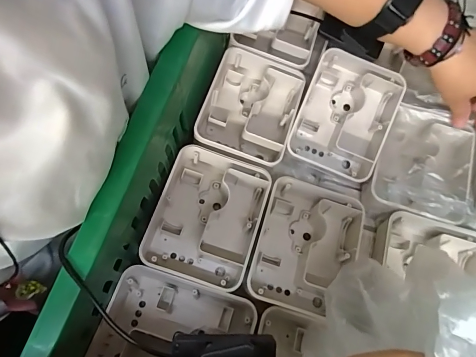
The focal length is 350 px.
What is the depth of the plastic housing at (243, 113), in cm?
40.3
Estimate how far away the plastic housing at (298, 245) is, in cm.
36.5
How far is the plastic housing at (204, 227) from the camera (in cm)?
35.7
